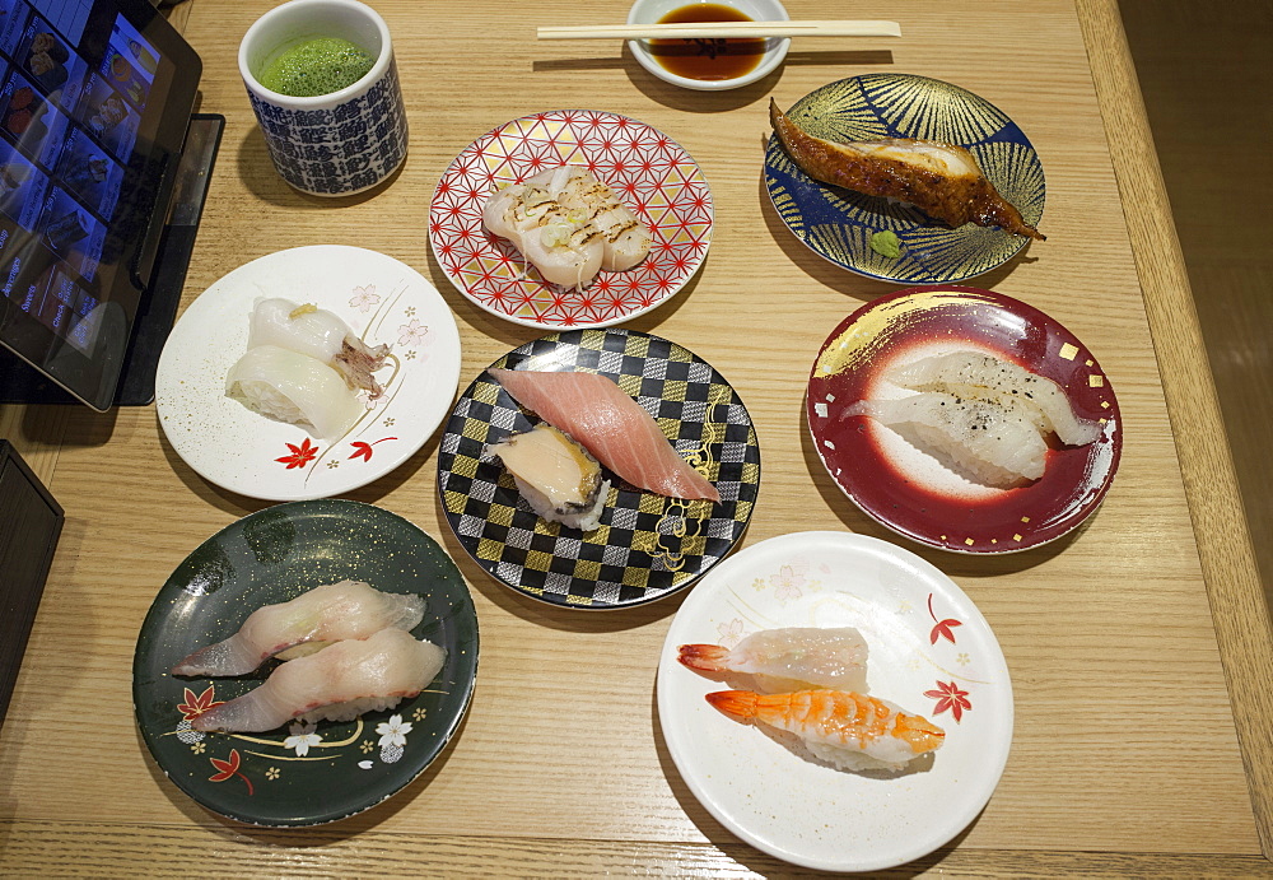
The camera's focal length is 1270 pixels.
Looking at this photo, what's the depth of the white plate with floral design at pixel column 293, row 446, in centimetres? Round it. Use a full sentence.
The camera sees the white plate with floral design at pixel column 293, row 446 at a depth of 59 centimetres.
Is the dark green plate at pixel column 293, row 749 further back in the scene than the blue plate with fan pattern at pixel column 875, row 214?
No.
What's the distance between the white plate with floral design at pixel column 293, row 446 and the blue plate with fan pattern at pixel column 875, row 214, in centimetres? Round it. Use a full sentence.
The straight-line distance between the white plate with floral design at pixel column 293, row 446 and the blue plate with fan pattern at pixel column 875, row 214 is 32 centimetres.
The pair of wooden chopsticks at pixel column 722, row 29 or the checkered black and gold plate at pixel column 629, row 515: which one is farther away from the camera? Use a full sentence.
In terms of distance to the camera, between the pair of wooden chopsticks at pixel column 722, row 29 and the checkered black and gold plate at pixel column 629, row 515 the larger belongs to the pair of wooden chopsticks.
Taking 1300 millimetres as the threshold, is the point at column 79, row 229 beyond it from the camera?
No.
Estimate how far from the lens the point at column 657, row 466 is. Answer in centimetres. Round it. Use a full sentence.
From the lens, the point at column 657, row 466 is about 58 centimetres away.
